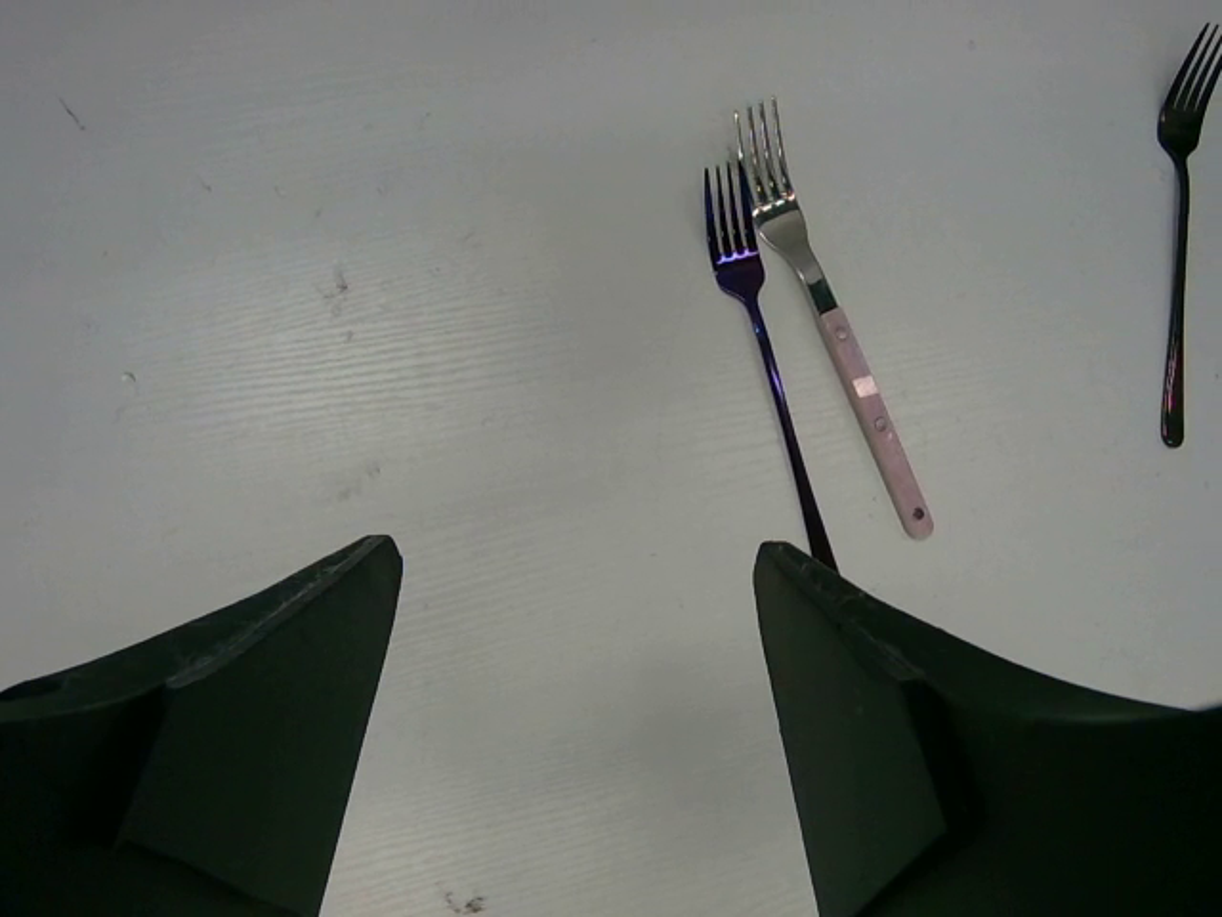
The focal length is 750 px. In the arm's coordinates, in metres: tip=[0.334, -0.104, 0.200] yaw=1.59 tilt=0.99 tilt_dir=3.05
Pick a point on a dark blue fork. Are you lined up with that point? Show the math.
Dark blue fork: pixel (764, 344)
Going straight down, the gripper lands at: (528, 551)
Gap right in the image ~ 0.107 m
Gap up in the image ~ 0.095 m
Image right, in the arm's axes = (cos(yaw), sin(yaw)) = (cos(1.59), sin(1.59)) = (-0.019, 1.000)
Image up, in the arm's axes = (-sin(yaw), cos(yaw)) = (-1.000, -0.019)
Move = gap right * image right + gap up * image up = 0.107 * (-0.019, 1.000) + 0.095 * (-1.000, -0.019) = (-0.097, 0.105) m
New position = tip + move = (0.334, -0.104) + (-0.097, 0.105) = (0.237, 0.001) m
Distance to move = sqrt((-0.097)**2 + 0.105**2) = 0.143 m
Lined up (within 0.02 m)? 0.143 >= 0.02, so no
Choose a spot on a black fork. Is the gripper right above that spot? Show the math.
Black fork: pixel (1180, 249)
Going straight down, the gripper lands at: (528, 551)
Gap right in the image ~ 0.329 m
Gap up in the image ~ 0.153 m
Image right, in the arm's axes = (cos(yaw), sin(yaw)) = (cos(1.59), sin(1.59)) = (-0.019, 1.000)
Image up, in the arm's axes = (-sin(yaw), cos(yaw)) = (-1.000, -0.019)
Move = gap right * image right + gap up * image up = 0.329 * (-0.019, 1.000) + 0.153 * (-1.000, -0.019) = (-0.159, 0.326) m
New position = tip + move = (0.334, -0.104) + (-0.159, 0.326) = (0.175, 0.222) m
Distance to move = sqrt((-0.159)**2 + 0.326**2) = 0.363 m
Lined up (within 0.02 m)? 0.363 >= 0.02, so no
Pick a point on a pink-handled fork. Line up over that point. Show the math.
Pink-handled fork: pixel (841, 344)
Going straight down, the gripper lands at: (528, 551)
Gap right in the image ~ 0.142 m
Gap up in the image ~ 0.095 m
Image right, in the arm's axes = (cos(yaw), sin(yaw)) = (cos(1.59), sin(1.59)) = (-0.019, 1.000)
Image up, in the arm's axes = (-sin(yaw), cos(yaw)) = (-1.000, -0.019)
Move = gap right * image right + gap up * image up = 0.142 * (-0.019, 1.000) + 0.095 * (-1.000, -0.019) = (-0.098, 0.140) m
New position = tip + move = (0.334, -0.104) + (-0.098, 0.140) = (0.236, 0.036) m
Distance to move = sqrt((-0.098)**2 + 0.140**2) = 0.171 m
Lined up to begin with (within 0.02 m)? 0.171 >= 0.02, so no
